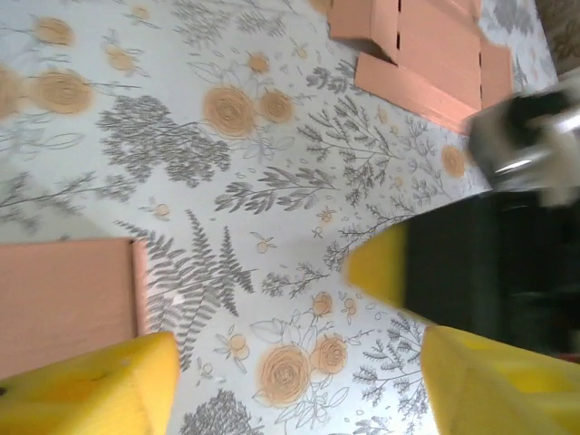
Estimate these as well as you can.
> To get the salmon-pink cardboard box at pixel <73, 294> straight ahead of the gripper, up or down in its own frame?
down
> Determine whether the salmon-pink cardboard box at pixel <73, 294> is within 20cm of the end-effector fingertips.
yes
